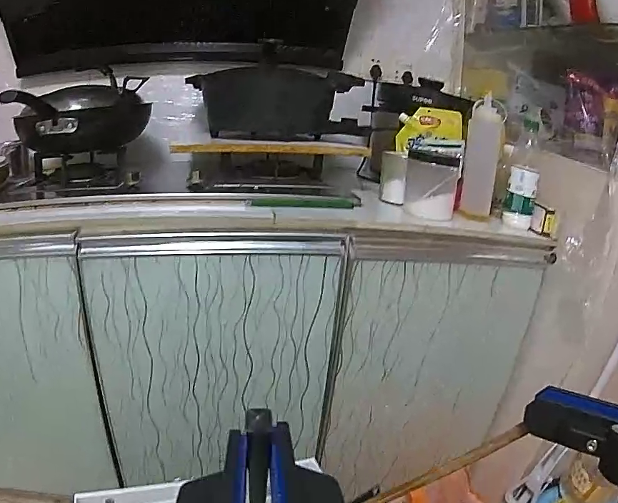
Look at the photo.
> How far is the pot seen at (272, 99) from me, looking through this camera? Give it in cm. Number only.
86.5
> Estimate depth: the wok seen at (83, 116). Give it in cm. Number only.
75.6
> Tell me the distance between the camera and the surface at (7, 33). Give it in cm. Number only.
86.7
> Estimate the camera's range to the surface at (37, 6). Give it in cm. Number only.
83.6
